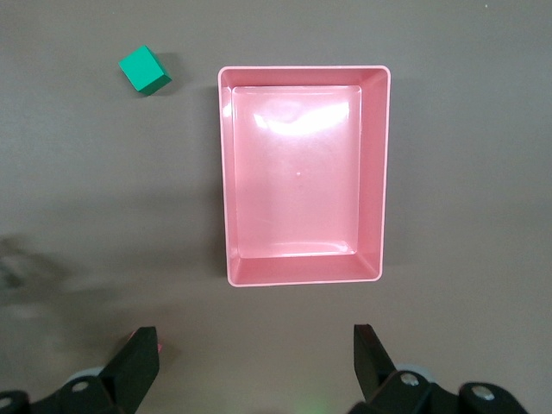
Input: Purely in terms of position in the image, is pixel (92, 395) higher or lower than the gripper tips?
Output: lower
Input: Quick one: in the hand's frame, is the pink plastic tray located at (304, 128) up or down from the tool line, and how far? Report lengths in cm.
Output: 14.7 centimetres up
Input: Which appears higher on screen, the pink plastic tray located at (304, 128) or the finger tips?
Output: the pink plastic tray located at (304, 128)
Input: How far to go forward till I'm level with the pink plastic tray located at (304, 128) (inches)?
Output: 16.6 inches
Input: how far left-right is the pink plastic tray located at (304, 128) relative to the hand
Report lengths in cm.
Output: 5.9 centimetres to the right
